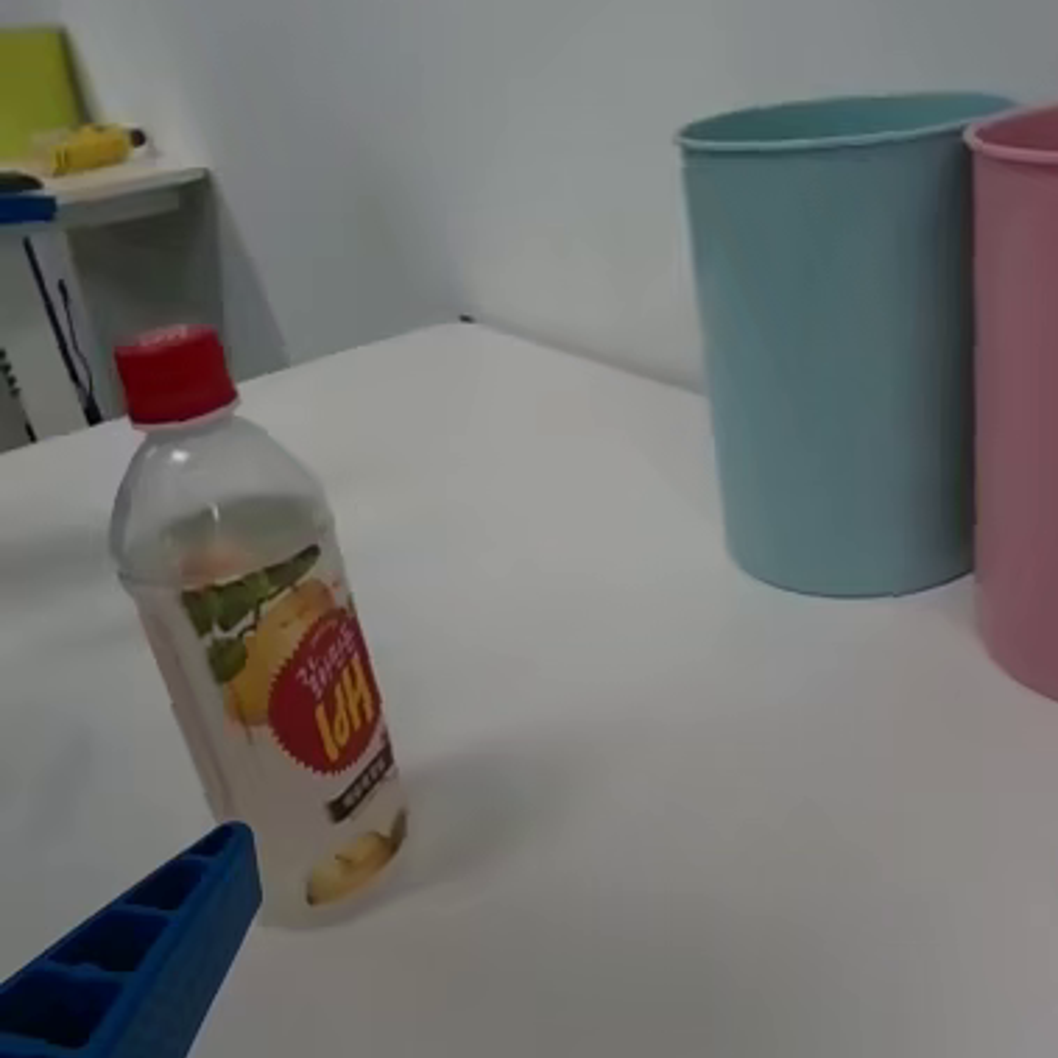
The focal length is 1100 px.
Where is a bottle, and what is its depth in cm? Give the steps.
Pixel: (258, 635)
Edges: (151, 650), (347, 584)
Size in the image = √((347 − 151)² + (650 − 584)²) = 207 px
True size ≈ 6.3 cm
Depth = focal length × true size ÷ size in the image = 1100 × 6.3 ÷ 207 = 33.5 cm
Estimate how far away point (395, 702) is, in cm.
51.0
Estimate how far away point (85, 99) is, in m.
2.037
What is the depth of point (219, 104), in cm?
148.0
